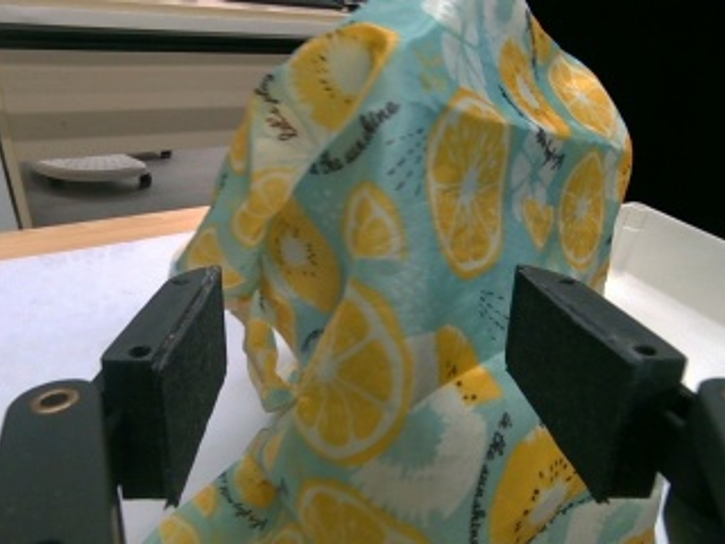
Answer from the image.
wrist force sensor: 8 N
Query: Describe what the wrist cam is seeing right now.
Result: A light blue, lemon-print piece of fabric is bunched up in the middle of the view, with a black gripper jaw on either side. It's over a white work surface, with a white bin or tray at the right. Behind it there's office-type furniture and a dark area at the upper right.
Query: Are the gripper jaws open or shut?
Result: They're open, with a wide gap between them.
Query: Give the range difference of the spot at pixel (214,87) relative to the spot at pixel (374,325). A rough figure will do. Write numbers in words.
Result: Fifty-three inches.
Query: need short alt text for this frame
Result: Citrus-print fabric between black gripper jaws
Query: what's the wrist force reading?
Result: The wrist force sensor reads 8 N.
